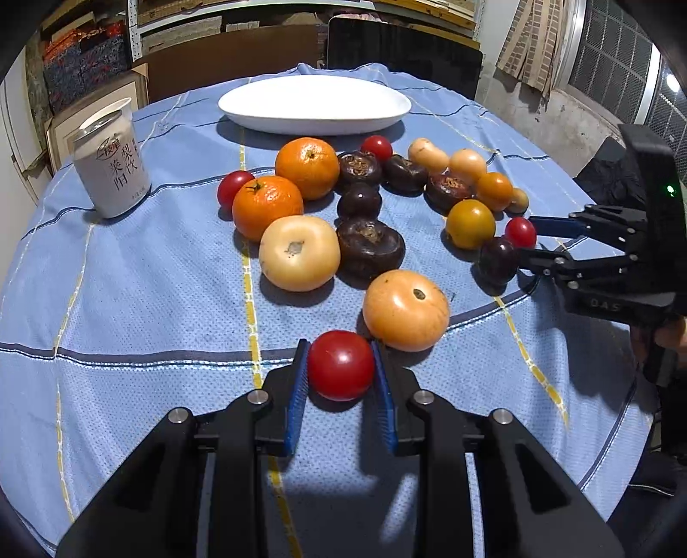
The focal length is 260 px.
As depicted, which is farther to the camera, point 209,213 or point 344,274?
point 209,213

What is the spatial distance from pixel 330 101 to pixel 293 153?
0.258m

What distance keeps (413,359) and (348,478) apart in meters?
0.070

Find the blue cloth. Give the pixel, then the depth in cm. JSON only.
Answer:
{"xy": [129, 301], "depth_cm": 13.2}

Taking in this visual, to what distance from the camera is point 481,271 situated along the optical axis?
15.8 centimetres

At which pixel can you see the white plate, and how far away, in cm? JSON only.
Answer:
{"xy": [316, 105], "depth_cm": 31.8}

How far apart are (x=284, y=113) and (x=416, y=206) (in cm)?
23.0

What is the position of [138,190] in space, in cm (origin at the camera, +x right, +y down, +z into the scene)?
(-18.1, -8.3, 17.6)

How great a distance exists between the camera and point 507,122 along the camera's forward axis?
1181 millimetres

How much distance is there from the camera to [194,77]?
788 millimetres

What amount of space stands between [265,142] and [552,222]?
293 mm

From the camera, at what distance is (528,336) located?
14.2cm

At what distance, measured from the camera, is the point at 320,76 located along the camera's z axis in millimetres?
354

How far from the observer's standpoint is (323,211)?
7.45 inches

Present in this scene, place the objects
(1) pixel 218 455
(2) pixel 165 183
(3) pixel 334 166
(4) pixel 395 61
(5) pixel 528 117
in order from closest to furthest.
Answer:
(1) pixel 218 455 → (3) pixel 334 166 → (2) pixel 165 183 → (5) pixel 528 117 → (4) pixel 395 61

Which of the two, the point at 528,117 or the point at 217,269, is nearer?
the point at 217,269

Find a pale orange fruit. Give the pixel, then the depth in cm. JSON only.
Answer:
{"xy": [406, 310], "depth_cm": 11.1}

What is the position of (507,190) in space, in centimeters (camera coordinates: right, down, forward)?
(15.1, -8.3, 19.3)

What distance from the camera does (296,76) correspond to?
1.133 feet

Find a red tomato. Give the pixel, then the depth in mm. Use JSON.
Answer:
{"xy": [341, 365], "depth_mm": 98}

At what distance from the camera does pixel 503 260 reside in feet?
0.476
